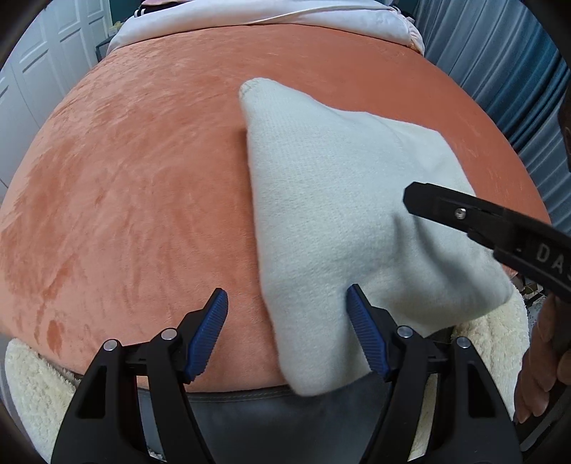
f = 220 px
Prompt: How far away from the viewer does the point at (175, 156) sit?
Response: 22.3 centimetres

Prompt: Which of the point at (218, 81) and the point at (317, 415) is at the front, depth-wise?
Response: The point at (317, 415)

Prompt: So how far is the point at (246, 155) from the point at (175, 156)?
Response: 8.6 centimetres

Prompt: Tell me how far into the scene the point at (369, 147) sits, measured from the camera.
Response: 16.2 centimetres

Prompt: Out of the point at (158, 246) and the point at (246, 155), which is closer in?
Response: The point at (158, 246)

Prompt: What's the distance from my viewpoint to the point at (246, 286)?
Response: 17.3 centimetres

